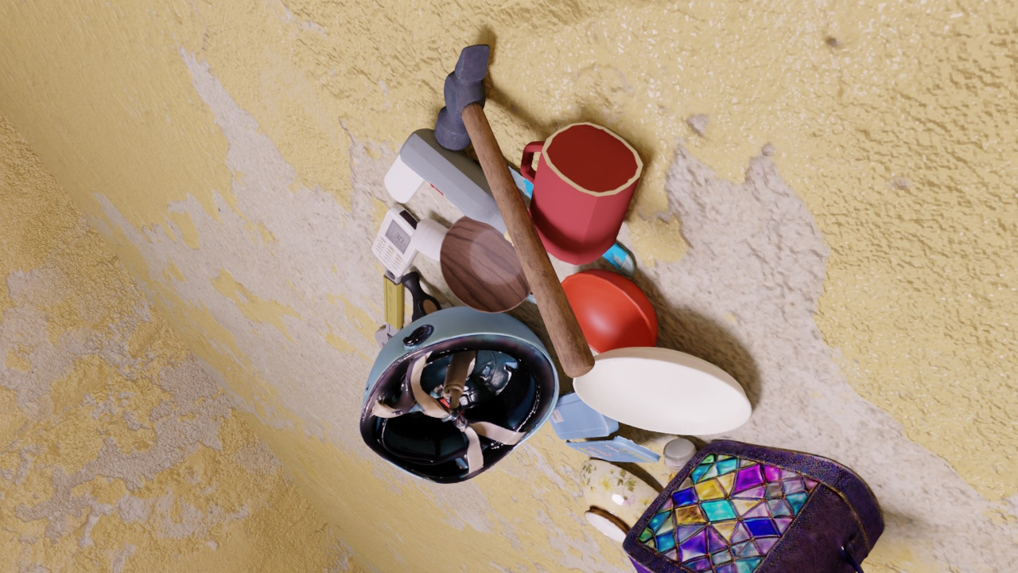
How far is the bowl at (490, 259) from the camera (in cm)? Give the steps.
Opposite edges: (485, 223), (485, 312)
Real size parallel to the image plane ~ 10.3 cm
Size in the image = 312 - 223 = 89 px
Focal length ~ 730 px
Depth = focal length * real size / size in the image = 730 * 10.3 / 89 = 84.5 cm
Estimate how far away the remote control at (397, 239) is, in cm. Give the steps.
Opposite edges: (414, 217), (386, 276)
Real size parallel to the image plane ~ 9.1 cm
Size in the image = sqrt((414 - 386)**2 + (276 - 217)**2) = 65 px
Depth = focal length * real size / size in the image = 730 * 9.1 / 65 = 102.2 cm
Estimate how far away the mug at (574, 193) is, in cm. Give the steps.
Opposite edges: (581, 122), (581, 264)
Real size parallel to the image plane ~ 13.0 cm
Size in the image = 264 - 122 = 142 px
Depth = focal length * real size / size in the image = 730 * 13.0 / 142 = 66.8 cm
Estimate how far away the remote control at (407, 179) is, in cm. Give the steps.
Opposite edges: (389, 167), (415, 193)
Real size parallel to the image plane ~ 4.5 cm
Size in the image = sqrt((415 - 389)**2 + (193 - 167)**2) = 37 px
Depth = focal length * real size / size in the image = 730 * 4.5 / 37 = 88.8 cm
